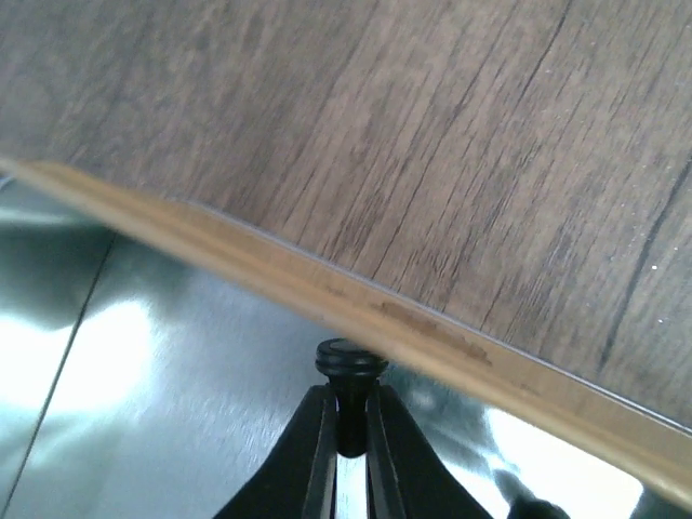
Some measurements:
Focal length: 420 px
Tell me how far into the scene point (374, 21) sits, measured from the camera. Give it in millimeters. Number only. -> 112
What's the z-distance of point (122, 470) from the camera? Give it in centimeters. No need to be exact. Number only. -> 13
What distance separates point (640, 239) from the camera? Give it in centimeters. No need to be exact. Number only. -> 10
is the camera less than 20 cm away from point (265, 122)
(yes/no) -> Yes
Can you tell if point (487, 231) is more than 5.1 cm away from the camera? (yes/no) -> Yes
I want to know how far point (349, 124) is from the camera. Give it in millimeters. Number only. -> 113
